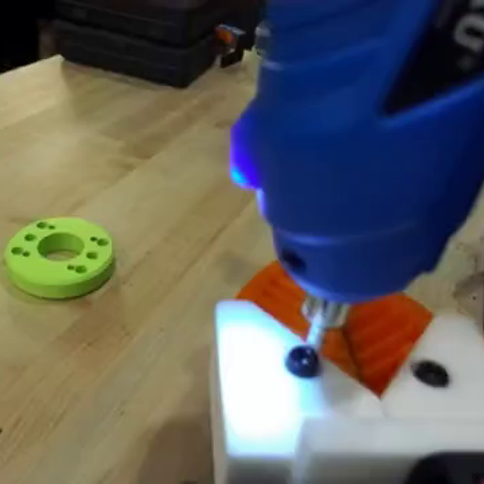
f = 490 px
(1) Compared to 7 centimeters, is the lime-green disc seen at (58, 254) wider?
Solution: yes
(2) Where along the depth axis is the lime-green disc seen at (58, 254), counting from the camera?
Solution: Maybe 0.430 meters.
